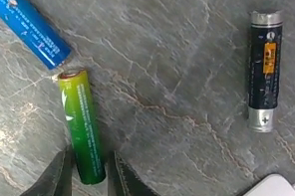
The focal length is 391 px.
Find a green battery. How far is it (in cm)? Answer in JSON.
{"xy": [83, 125], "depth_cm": 14.1}
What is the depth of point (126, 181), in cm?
11.4
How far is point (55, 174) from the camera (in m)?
0.121
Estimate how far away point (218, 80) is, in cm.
14.1
